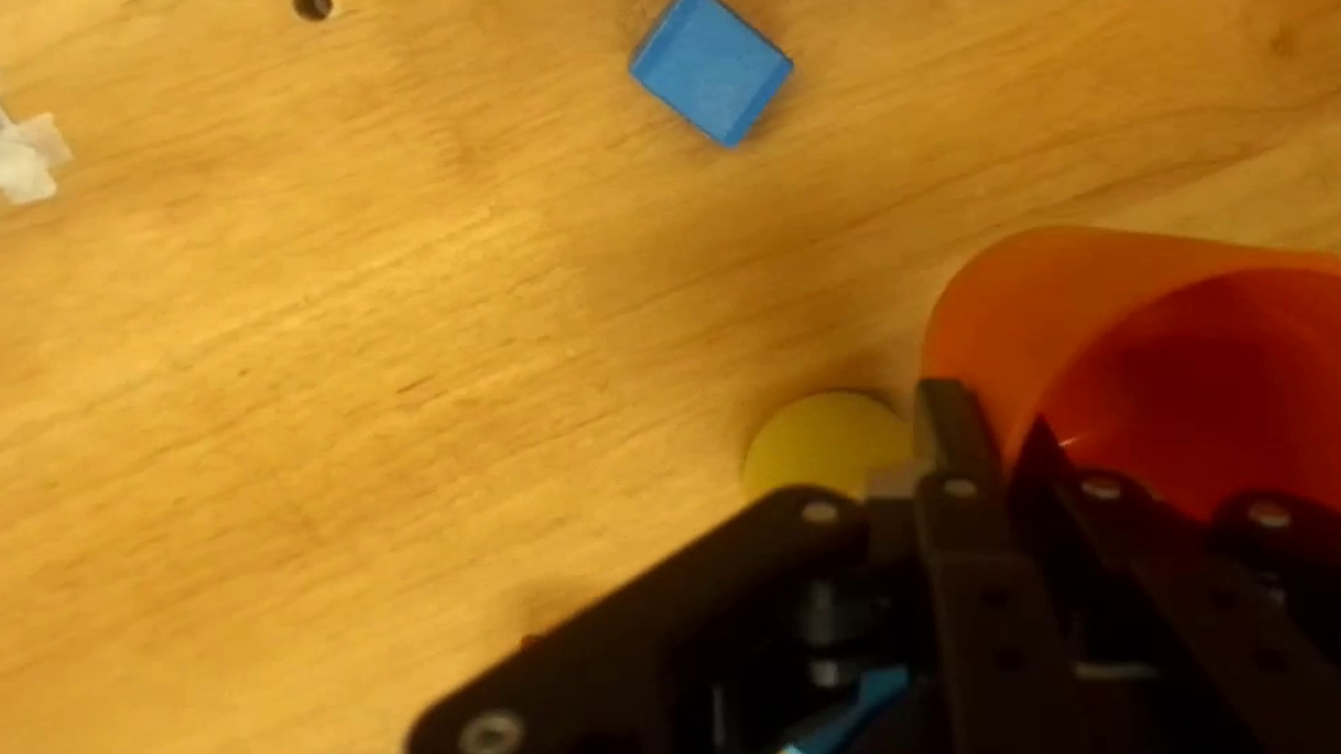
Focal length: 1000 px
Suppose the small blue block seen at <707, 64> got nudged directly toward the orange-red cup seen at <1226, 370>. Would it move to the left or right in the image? Right.
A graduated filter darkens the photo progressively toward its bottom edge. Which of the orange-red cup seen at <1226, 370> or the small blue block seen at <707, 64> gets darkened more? The orange-red cup.
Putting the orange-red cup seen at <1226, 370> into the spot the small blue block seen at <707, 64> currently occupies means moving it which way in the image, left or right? Left.
